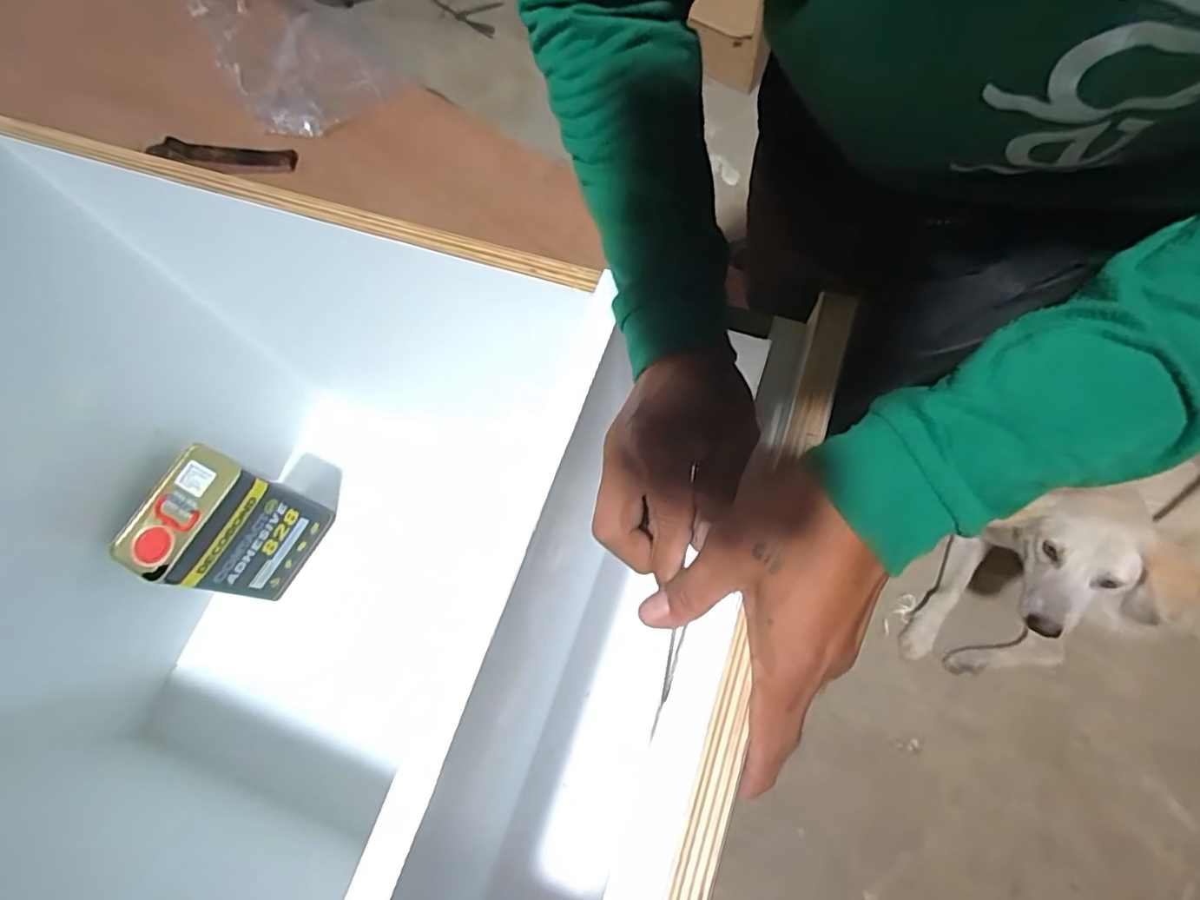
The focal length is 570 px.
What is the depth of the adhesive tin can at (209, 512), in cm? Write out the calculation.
Endpoints: (146, 498), (296, 575)
Physical size ≈ 25.2 cm
Size in pixels = √((296 − 146)² + (575 − 498)²) = 169 px
Depth = focal length × physical size / size in pixels = 570 × 25.2 / 169 = 85.0 cm
